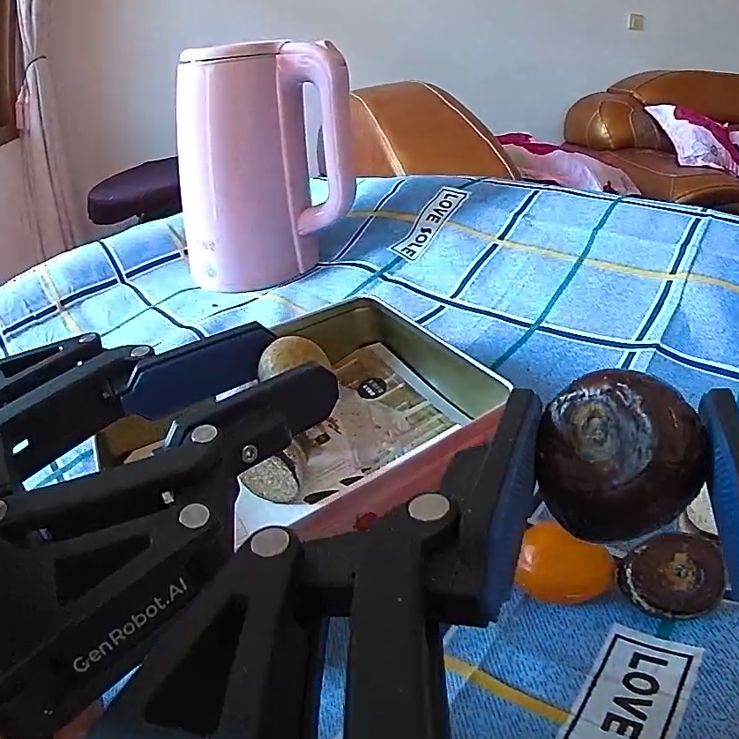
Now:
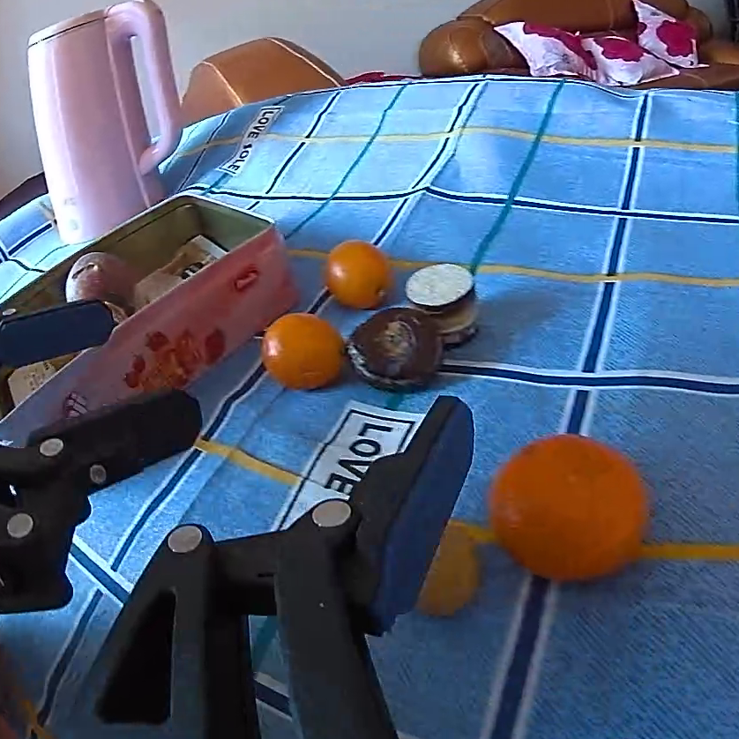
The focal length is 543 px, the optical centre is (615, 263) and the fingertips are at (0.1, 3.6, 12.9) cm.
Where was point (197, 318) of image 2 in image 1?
[421, 489]
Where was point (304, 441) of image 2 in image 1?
[567, 670]
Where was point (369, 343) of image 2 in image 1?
[650, 572]
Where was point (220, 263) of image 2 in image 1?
[452, 436]
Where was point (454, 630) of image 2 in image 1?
out of view
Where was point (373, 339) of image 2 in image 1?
[656, 570]
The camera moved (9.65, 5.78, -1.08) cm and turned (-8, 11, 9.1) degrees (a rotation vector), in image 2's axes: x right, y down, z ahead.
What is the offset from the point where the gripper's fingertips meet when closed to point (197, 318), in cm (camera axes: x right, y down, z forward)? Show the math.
In image 1: (421, 489)
Lens distortion: too large to triangulate
Depth ≈ 20.4 cm
Right of the camera ≈ -20.2 cm
Down from the camera ≈ 2.7 cm
From the fingertips = (right, down, depth) - fingertips = (-20.2, 2.7, 20.4) - (0.1, 3.6, 12.9) = (-20.3, -0.9, 7.5) cm
Is that point where the fingertips would close? no
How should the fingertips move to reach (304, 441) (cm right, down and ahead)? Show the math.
In image 1: (567, 670)
Lens distortion: too large to triangulate
Depth ≈ 18.1 cm
Right of the camera ≈ -12.3 cm
Down from the camera ≈ 7.1 cm
From the fingertips = (right, down, depth) - fingertips = (-12.3, 7.1, 18.1) - (0.1, 3.6, 12.9) = (-12.4, 3.5, 5.2) cm
Is that point where the fingertips would close? no
